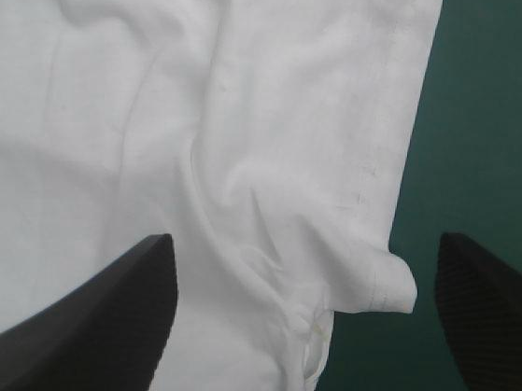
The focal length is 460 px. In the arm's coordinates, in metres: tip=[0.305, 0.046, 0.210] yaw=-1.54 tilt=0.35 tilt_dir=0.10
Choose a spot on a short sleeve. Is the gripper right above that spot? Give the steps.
Short sleeve: pixel (374, 129)
Spot straight below the gripper: (305, 201)
Error right in the image ≈ 0.037 m
Error up in the image ≈ 0.041 m
Image right, in the arm's axes = (cos(yaw), sin(yaw)) = (cos(-1.54), sin(-1.54)) = (0.031, -1.000)
Image up, in the arm's axes = (-sin(yaw), cos(yaw)) = (1.000, 0.031)
Move = error right × image right + error up × image up = 0.037 × (0.031, -1.000) + 0.041 × (1.000, 0.031) = (0.042, -0.036) m
Goal = tip + move = (0.305, 0.046) + (0.042, -0.036) = (0.347, 0.010) m
Distance to move = √(0.042² + (-0.036)²) = 0.055 m
Lined up (within 0.02 m)? 0.055 ≥ 0.02, so no
